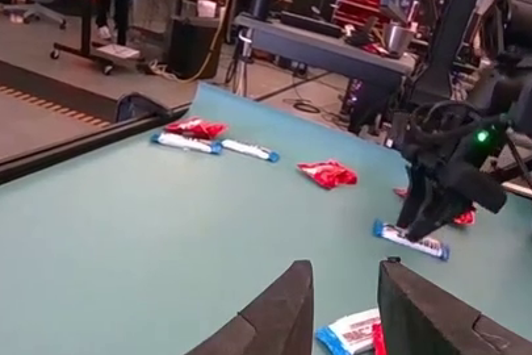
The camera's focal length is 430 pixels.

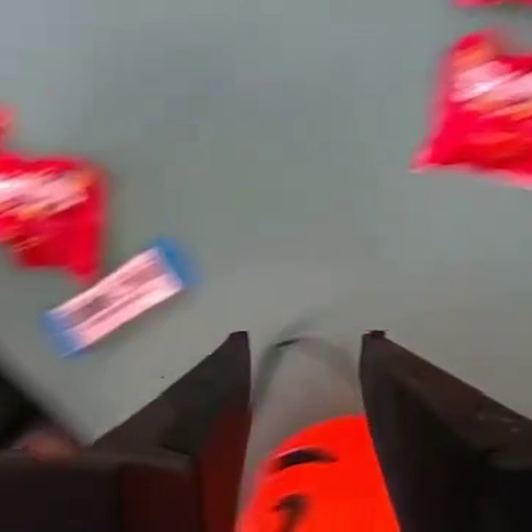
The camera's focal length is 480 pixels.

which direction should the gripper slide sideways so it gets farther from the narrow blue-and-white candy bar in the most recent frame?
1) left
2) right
2
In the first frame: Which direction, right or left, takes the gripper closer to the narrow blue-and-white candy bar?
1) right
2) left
1
